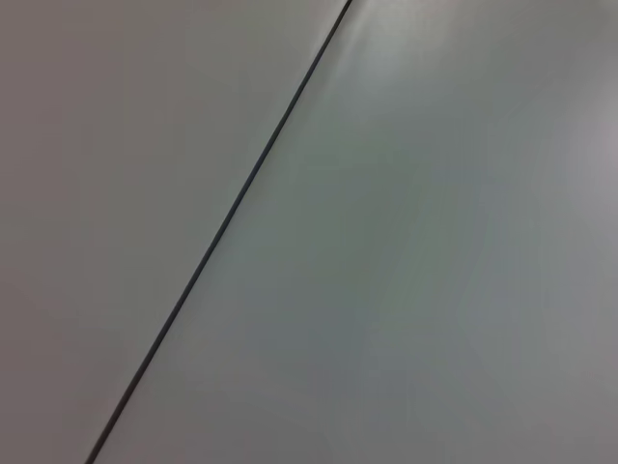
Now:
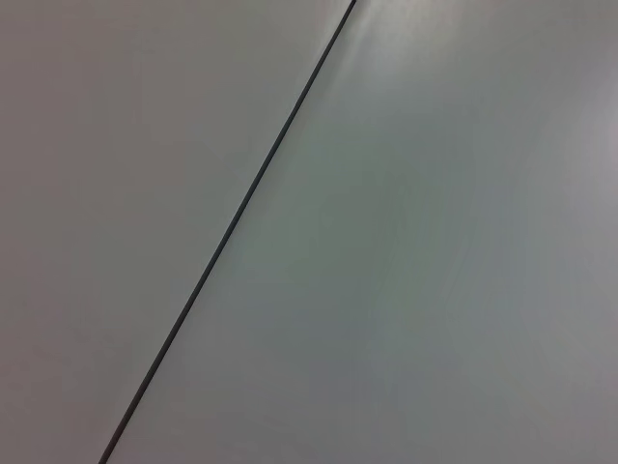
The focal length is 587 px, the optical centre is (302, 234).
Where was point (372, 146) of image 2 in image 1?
[366, 148]
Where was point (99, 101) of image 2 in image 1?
[89, 98]
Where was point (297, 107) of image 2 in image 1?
[291, 108]
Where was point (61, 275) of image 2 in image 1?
[46, 276]
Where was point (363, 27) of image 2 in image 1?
[359, 28]
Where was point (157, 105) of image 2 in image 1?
[148, 103]
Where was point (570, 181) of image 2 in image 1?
[566, 185]
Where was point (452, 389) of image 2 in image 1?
[446, 395]
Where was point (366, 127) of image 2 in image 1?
[361, 128]
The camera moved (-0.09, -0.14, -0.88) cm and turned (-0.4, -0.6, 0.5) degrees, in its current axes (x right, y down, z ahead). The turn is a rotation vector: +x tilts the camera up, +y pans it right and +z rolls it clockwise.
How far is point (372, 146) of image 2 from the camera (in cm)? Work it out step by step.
In image 1: (366, 148)
Lens distortion: small
With the camera's turn undone = (366, 148) rotated by (0.4, 0.6, -0.5) degrees = (372, 143)
Parallax in y = 143 - 146 = -3 px, too small to triangulate
Estimated depth ≈ 51.9 cm
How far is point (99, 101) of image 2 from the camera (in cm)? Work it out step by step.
In image 1: (89, 98)
Lens distortion: small
With the camera's turn undone = (89, 98) rotated by (0.4, 0.6, -0.5) degrees = (94, 96)
Parallax in x = 94 - 99 = -5 px, too small to triangulate
Estimated depth ≈ 44.1 cm
